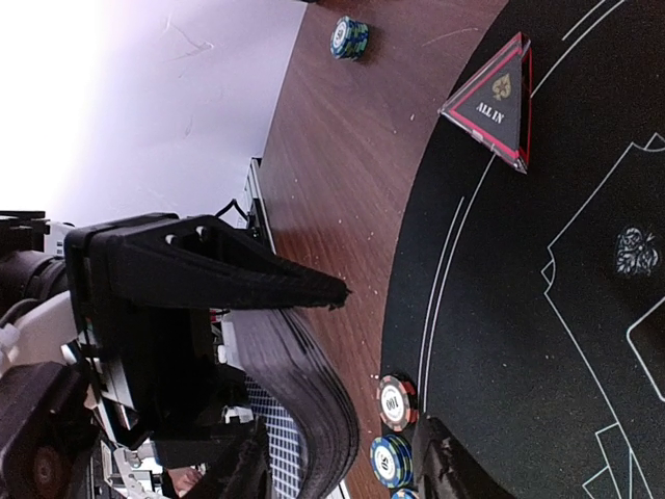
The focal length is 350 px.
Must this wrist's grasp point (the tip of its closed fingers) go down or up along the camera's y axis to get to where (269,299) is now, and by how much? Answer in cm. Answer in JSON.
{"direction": "up", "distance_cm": 3.8}

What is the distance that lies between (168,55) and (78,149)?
10.59 inches

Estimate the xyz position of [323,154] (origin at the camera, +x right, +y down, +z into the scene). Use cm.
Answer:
(-1.5, -9.7, 36.5)

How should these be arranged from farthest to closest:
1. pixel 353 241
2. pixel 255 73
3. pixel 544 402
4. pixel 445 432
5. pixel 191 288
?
pixel 255 73, pixel 353 241, pixel 544 402, pixel 191 288, pixel 445 432

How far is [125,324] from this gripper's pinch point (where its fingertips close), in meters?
0.084

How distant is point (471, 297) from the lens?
17.6 cm

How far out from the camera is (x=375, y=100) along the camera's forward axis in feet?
0.897

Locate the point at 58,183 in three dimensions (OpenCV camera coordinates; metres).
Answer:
(-0.598, -0.135, 0.583)

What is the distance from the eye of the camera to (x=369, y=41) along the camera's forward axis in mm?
284

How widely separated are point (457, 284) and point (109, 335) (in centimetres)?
16.7

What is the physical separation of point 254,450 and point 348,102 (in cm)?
30.7

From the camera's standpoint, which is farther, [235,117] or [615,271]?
[235,117]

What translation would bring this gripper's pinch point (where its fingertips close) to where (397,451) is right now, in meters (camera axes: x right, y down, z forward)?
(0.038, 0.083, 0.116)

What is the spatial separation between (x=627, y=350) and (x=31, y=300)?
10.00 inches

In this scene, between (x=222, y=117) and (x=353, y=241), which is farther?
(x=222, y=117)

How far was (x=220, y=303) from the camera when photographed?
0.106 meters

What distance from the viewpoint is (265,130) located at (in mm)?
655

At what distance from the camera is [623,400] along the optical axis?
0.094m

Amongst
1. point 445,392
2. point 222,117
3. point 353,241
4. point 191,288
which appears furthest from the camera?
point 222,117

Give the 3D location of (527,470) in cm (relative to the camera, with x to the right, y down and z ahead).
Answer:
(9.0, 10.7, 12.8)

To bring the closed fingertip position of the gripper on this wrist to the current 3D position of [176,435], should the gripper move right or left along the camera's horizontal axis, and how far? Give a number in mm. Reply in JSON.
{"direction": "left", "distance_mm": 67}

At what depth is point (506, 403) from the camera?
147 mm

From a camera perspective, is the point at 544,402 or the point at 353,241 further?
the point at 353,241

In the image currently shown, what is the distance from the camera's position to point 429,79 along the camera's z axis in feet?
0.694

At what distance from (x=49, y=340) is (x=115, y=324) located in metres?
0.054

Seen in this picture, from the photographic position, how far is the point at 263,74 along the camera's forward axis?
1.851ft

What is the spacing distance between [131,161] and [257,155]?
10.39 inches
